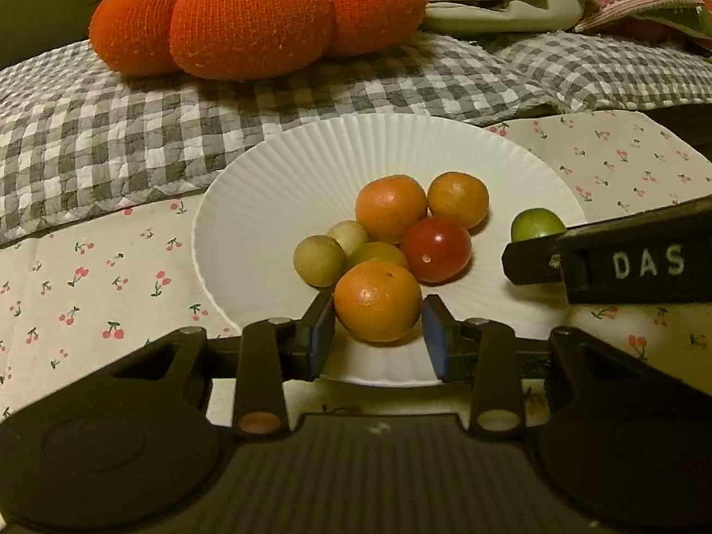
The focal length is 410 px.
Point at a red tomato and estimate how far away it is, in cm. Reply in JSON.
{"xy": [437, 249], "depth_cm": 19.9}
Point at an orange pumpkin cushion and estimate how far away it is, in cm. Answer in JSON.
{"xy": [253, 5], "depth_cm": 25.7}
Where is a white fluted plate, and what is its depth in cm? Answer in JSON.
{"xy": [286, 179], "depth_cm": 25.1}
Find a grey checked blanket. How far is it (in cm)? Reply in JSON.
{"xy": [112, 136], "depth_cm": 26.2}
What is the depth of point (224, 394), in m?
0.156
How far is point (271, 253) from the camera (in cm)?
20.9
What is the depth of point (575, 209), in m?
0.209
